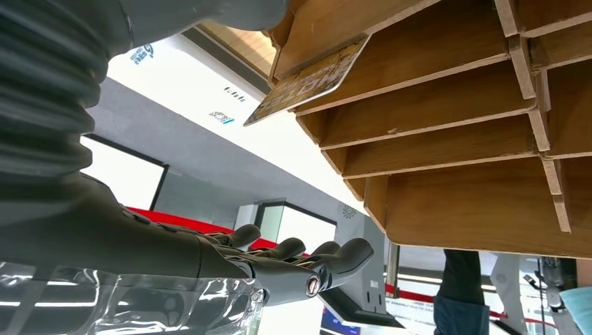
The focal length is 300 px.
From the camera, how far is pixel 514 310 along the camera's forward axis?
264.2 cm

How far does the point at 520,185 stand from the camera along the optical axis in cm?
16.2

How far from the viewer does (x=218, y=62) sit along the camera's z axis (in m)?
0.247

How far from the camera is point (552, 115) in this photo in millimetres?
122

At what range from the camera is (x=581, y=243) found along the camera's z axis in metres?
0.137

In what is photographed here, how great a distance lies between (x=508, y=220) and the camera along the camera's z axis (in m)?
0.159

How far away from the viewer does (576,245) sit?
138mm

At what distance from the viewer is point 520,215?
0.156m

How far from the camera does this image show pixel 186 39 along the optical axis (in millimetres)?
232
